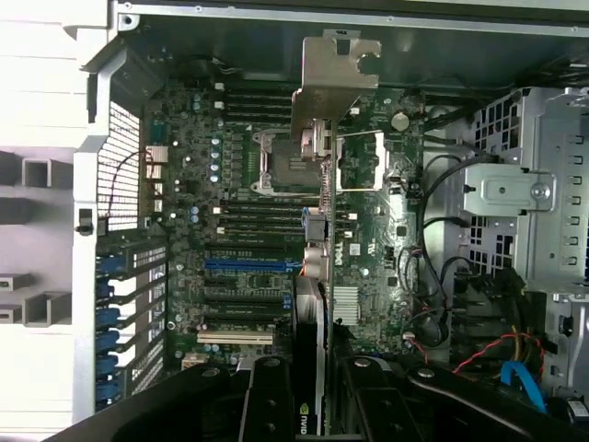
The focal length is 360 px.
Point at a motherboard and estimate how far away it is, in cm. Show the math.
Location: (237, 189)
Edges: (162, 225), (414, 219)
Size in the image = sqrt((414 - 162)**2 + (225 - 219)**2) = 252 px
True size ~ 28.5 cm
Distance = focal length * true size / size in the image = 360 * 28.5 / 252 = 40.7 cm
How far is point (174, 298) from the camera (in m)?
0.412
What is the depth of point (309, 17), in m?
0.259
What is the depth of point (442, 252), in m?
0.430
